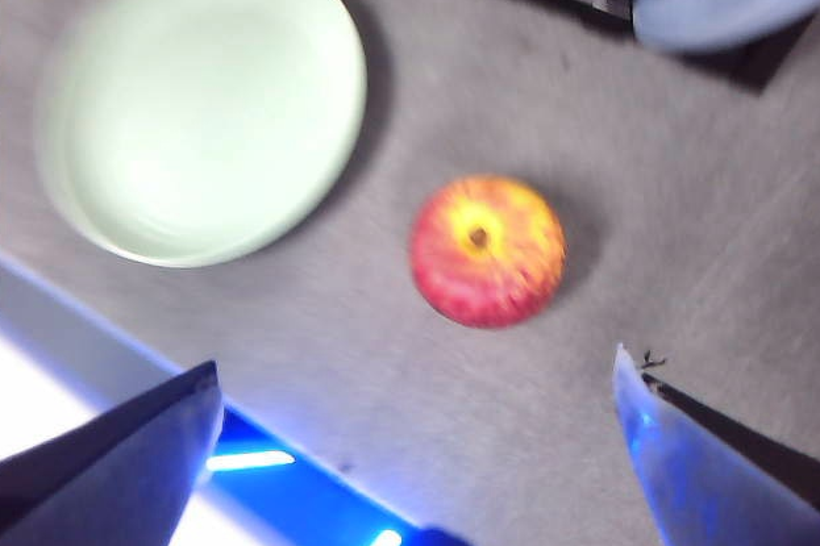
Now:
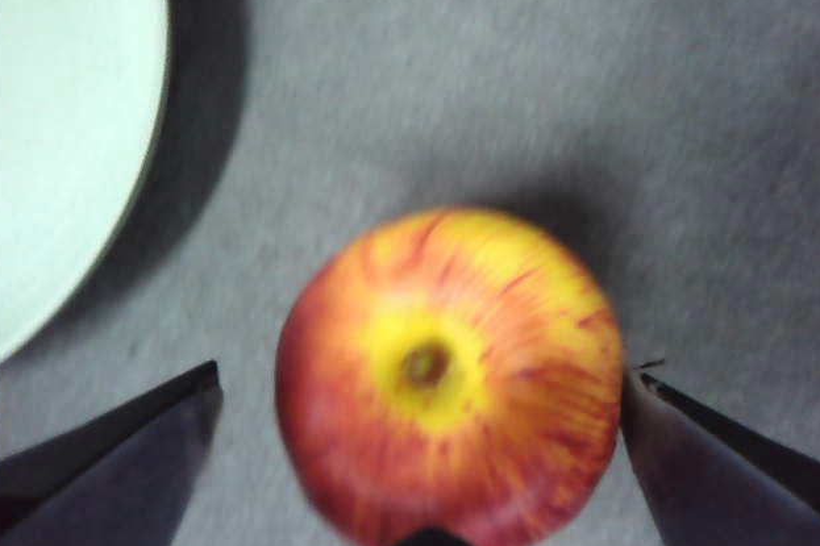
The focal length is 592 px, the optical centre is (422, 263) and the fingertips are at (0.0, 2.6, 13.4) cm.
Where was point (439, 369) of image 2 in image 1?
[483, 238]
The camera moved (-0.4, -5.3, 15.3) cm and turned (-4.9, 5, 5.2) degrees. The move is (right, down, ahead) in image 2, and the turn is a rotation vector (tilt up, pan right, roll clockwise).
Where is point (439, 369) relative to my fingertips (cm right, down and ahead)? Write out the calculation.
In image 1: (483, 238)
Lens distortion: small
With the camera's turn undone = (483, 238) rotated by (4.9, -5, -5.2) degrees = (427, 184)
Disparity in y = 184 - 369 = -185 px
Pixels from centre = 184 - 263 = -79 px
Depth = (focal length * move down - pixels from centre * move ahead) / disparity = (592 * (-5.3) - (-79) * 15.3) / (-185) = (-3137.6 - (-1208.7)) / (-185) = -1928.9 / (-185) = 10.4 cm
Right of the camera = (x - centre x) * depth / focal length = (439 - 422) * 10.4 / 592 = 0.3 cm
Down from the camera = (y - centre y) * depth / focal length = (369 - 263) * 10.4 / 592 = 1.9 cm
From the fingertips = (right, down, depth) - fingertips = (0.3, 1.9, 10.4) - (0.0, 2.6, 13.4) = (0.3, -0.7, -3.0) cm
Would closing now pinch that exact spot? maybe
